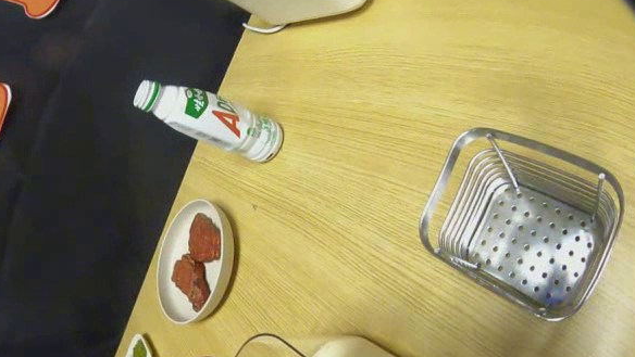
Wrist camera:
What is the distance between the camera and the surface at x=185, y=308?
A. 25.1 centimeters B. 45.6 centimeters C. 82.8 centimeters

B. 45.6 centimeters

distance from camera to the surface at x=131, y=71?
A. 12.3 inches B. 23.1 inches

B. 23.1 inches

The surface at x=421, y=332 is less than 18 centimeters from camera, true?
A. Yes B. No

B. No

